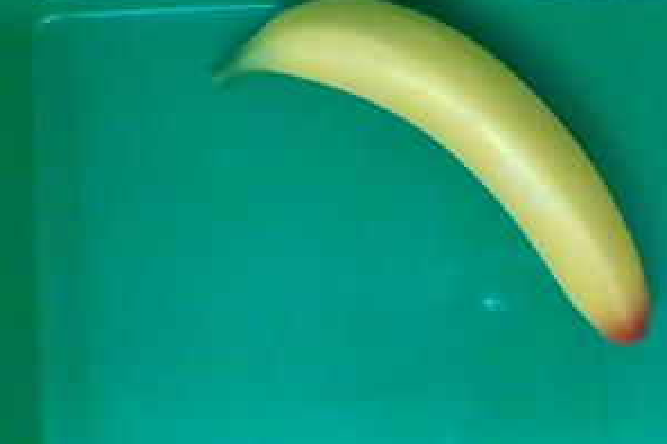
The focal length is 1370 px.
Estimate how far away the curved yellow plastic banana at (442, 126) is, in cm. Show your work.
True size ≈ 15.5 cm
Edges: (276, 17), (636, 253)
Size in the image = √((636 - 276)² + (253 - 17)²) = 430 px
Depth = focal length · true size / size in the image = 1370 · 15.5 / 430 = 49.4 cm
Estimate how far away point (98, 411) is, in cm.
51.9
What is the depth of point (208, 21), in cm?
52.4
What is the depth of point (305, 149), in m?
0.521
